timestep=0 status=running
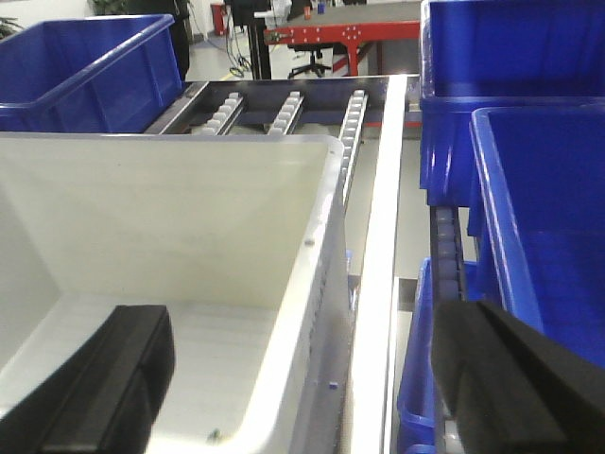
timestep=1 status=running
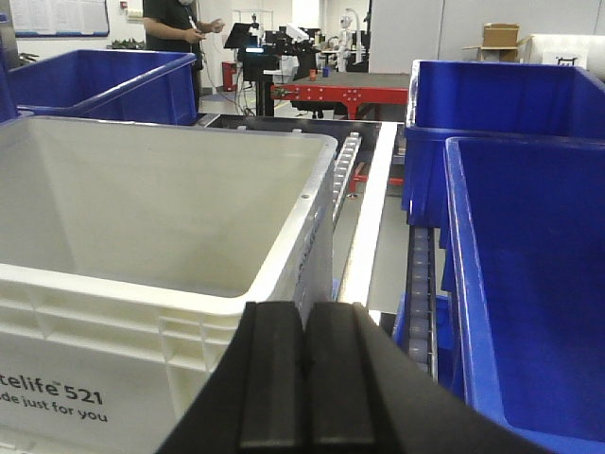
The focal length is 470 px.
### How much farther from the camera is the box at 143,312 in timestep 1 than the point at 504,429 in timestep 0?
0.204 m

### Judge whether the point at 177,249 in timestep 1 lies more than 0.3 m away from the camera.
yes

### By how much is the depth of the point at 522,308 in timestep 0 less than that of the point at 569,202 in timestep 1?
0.326 m

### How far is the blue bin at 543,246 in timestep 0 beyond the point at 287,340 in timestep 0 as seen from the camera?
approx. 0.350 m

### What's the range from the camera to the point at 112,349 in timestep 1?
approx. 0.308 m

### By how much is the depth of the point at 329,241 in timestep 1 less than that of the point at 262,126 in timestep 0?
0.622 m

